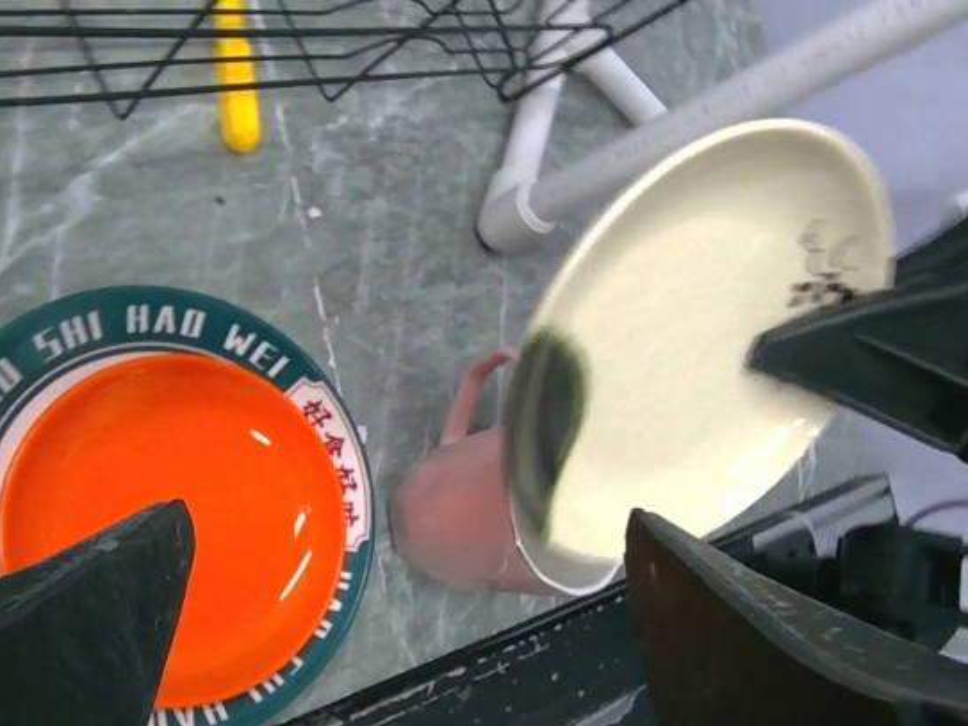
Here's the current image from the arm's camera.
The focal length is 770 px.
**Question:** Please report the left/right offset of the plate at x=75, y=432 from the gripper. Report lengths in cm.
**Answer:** Maybe 14.5 cm to the left.

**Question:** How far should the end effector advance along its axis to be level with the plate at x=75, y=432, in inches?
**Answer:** Looks like 4.7 in.

